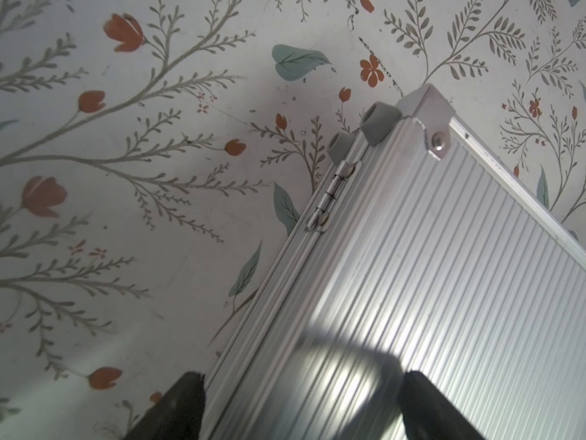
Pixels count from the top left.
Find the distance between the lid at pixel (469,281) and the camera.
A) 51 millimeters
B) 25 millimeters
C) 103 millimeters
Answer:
C) 103 millimeters
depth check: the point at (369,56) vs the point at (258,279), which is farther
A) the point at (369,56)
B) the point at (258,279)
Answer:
A) the point at (369,56)
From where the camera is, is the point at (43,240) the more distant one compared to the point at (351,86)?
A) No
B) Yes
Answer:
A) No
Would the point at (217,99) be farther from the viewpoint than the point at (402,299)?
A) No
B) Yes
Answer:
B) Yes
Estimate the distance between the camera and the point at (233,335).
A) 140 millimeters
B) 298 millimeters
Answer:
A) 140 millimeters
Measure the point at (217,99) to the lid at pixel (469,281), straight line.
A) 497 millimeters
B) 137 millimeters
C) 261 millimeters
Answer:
B) 137 millimeters
